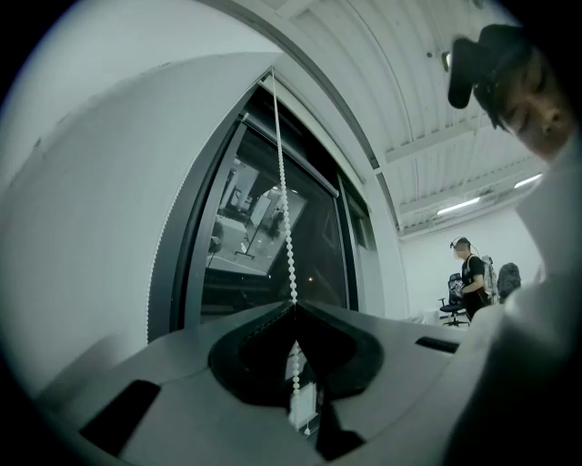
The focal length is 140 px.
Out of pixel (261, 229) and pixel (226, 283), which is closer in?
A: pixel (261, 229)
B: pixel (226, 283)
Answer: B
Out of pixel (212, 202) and pixel (352, 281), which is closer in?
A: pixel (212, 202)
B: pixel (352, 281)
Answer: A
Out of pixel (339, 122) and pixel (312, 255), which is closer in?
A: pixel (339, 122)
B: pixel (312, 255)
Answer: B
What distance separates pixel (352, 281) from pixel (339, 122)?
A: 46.5 in
B: 97.0 in
Answer: A
Please determine how far apart pixel (226, 283) and pixel (212, 202) are.
A: 7.3 in
B: 4.2 in
Answer: A
For this image, determine the depth of pixel (349, 223).
A: 18.0 in
B: 47.3 in
C: 29.2 in
Answer: C
